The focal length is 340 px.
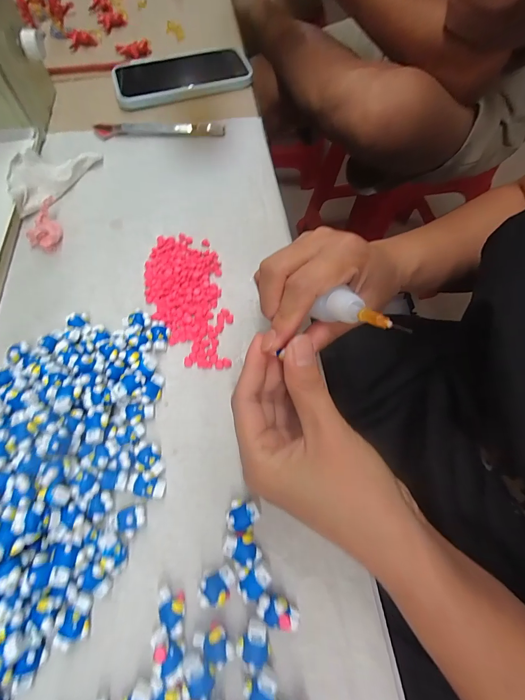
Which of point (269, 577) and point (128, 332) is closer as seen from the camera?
point (269, 577)

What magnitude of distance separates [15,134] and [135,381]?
1.002 feet

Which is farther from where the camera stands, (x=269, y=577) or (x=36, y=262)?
(x=36, y=262)

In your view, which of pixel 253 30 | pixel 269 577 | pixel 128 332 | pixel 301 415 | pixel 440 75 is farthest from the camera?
pixel 253 30

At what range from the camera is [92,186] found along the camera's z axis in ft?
1.020

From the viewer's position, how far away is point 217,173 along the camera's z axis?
33.4 centimetres

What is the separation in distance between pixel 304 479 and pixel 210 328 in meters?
0.135

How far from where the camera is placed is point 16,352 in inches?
9.18

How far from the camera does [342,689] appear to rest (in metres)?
0.191

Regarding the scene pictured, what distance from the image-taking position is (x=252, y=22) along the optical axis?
0.528 m

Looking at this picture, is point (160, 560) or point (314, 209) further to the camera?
point (314, 209)

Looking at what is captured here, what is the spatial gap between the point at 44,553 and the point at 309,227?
121.8cm

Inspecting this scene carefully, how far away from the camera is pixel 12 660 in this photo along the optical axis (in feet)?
0.545

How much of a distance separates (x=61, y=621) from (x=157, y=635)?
0.050 meters

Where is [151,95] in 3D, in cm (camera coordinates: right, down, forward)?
(-13.1, -29.7, 35.6)

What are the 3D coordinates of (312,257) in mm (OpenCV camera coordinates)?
(25, -53, 188)

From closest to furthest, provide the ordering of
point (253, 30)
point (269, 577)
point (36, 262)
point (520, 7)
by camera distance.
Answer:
point (269, 577) < point (36, 262) < point (520, 7) < point (253, 30)

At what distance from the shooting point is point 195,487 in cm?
21.8

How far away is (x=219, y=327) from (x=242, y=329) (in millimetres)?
18

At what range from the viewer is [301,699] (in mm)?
187

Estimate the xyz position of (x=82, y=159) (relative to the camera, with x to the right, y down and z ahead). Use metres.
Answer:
(-0.185, -0.196, 0.312)

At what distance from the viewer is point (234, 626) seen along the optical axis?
196 millimetres

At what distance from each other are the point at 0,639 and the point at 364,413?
310 mm
